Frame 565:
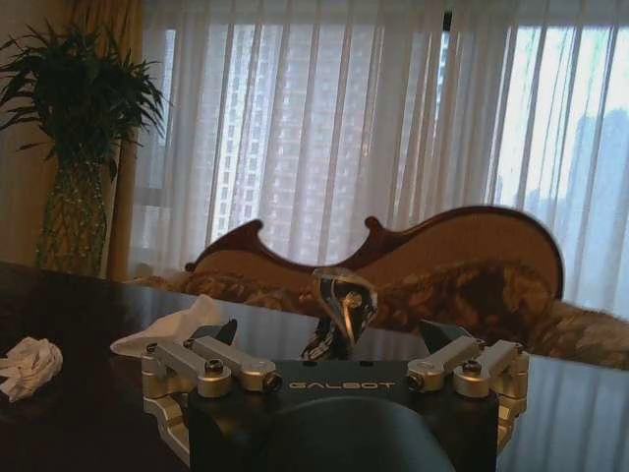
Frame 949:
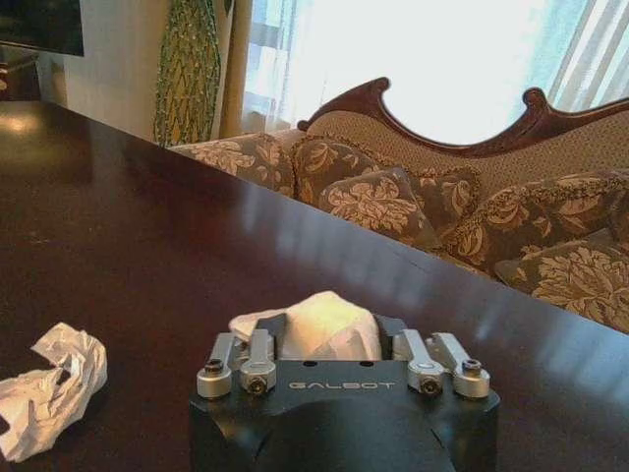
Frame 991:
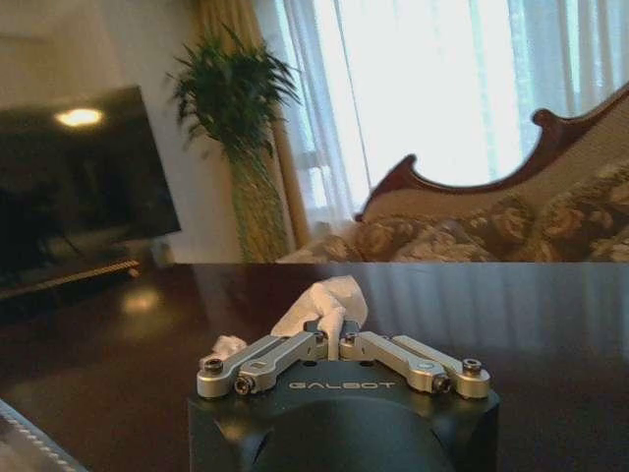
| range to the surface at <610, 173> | 1.19 m. |
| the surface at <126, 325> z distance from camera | 0.58 m. |
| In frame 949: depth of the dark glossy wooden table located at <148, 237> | 0.33 m. |
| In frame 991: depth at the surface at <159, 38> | 2.65 m. |
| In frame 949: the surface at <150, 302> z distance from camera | 0.26 m. |
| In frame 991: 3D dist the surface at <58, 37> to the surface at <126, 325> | 3.03 m. |
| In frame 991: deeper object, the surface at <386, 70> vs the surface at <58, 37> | The surface at <58, 37>. |
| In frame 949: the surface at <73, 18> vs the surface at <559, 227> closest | The surface at <559, 227>. |
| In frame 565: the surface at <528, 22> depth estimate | 2.14 m. |
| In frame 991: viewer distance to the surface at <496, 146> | 2.09 m. |
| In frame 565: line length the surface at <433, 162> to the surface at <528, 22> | 0.92 m. |
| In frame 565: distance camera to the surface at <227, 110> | 2.50 m. |
